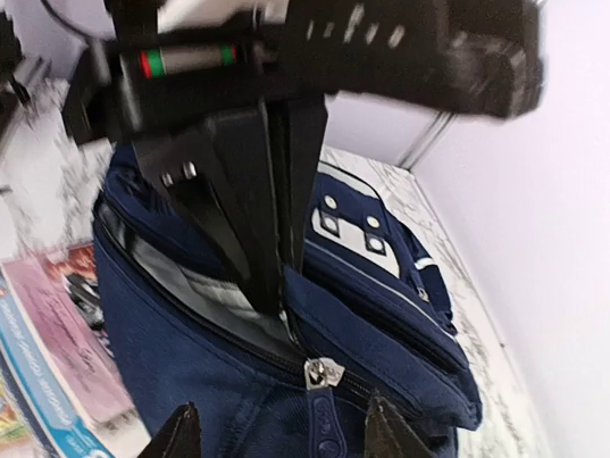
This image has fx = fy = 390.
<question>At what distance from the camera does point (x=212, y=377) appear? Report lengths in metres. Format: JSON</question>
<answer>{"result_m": 0.136}</answer>
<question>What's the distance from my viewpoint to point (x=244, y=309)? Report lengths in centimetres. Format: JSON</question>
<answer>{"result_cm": 15.1}</answer>
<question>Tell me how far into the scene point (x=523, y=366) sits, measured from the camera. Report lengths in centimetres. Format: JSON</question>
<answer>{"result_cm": 55.2}</answer>
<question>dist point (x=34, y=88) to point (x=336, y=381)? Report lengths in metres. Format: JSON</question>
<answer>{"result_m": 0.546}</answer>
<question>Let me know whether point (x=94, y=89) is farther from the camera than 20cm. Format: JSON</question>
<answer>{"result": false}</answer>
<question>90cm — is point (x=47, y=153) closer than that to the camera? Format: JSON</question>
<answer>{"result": true}</answer>
